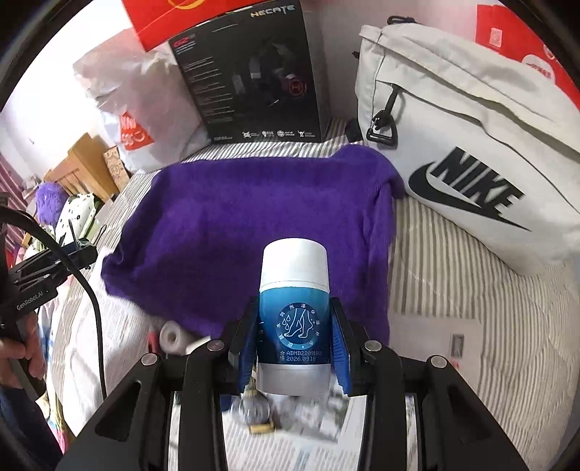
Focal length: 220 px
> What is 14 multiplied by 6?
14 multiplied by 6 is 84.
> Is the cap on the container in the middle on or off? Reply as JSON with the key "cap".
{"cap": "on"}
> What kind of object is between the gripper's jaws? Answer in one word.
Bottle
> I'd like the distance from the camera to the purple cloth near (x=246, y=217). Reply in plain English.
10.2 inches from the camera.
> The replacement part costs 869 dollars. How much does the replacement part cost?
869 dollars
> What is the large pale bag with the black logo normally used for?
It is normally used for carrying belongings.
